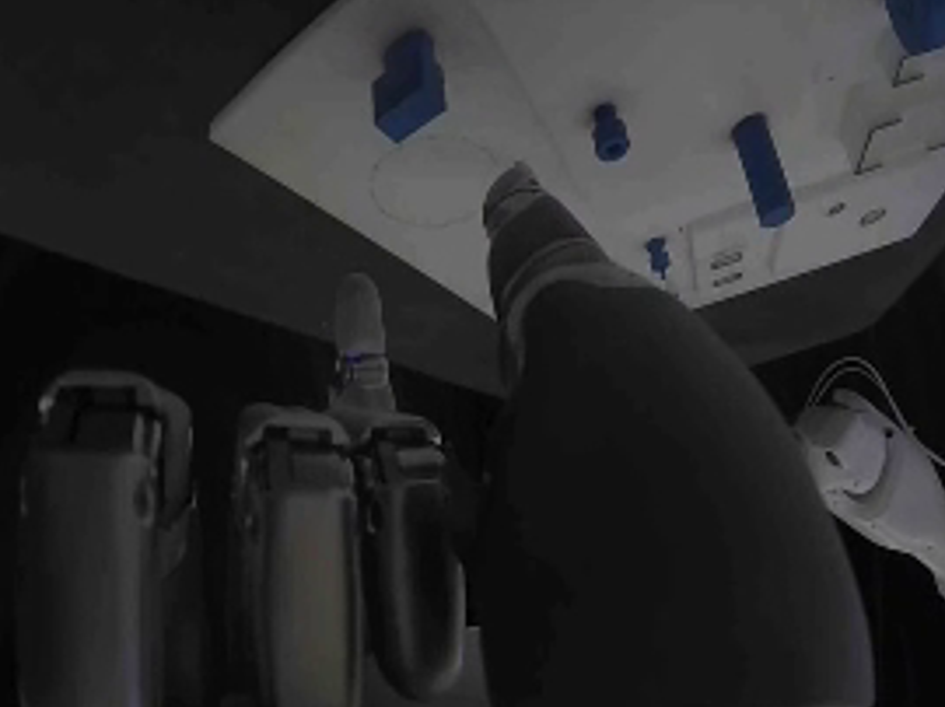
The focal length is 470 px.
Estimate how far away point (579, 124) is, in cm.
17.4
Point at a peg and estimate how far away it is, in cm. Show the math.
Position in the image: (404, 89)
Edge pixels: (400, 31), (412, 132)
Size in the image = sqrt((412 - 400)^2 + (132 - 31)^2) = 102 px
Actual size: about 3.1 cm
Depth = focal length * actual size / size in the image = 470 * 3.1 / 102 = 14.3 cm
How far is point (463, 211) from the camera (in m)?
0.243
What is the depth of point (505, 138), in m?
0.198
